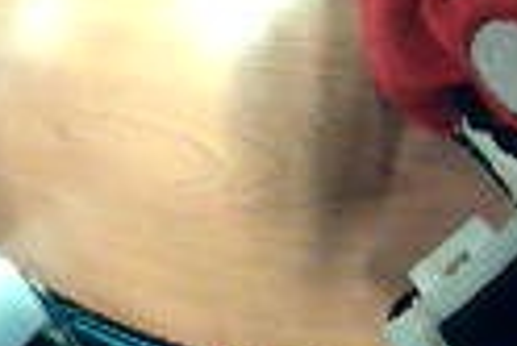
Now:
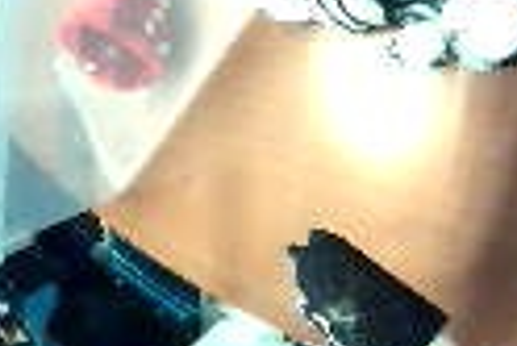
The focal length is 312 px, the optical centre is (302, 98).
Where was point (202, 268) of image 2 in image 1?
out of view
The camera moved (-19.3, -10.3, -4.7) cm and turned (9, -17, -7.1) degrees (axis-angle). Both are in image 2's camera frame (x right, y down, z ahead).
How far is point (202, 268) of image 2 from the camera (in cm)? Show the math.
Match in image 1: out of view, so can't triangulate
Depth by eye ≈ 30.9 cm
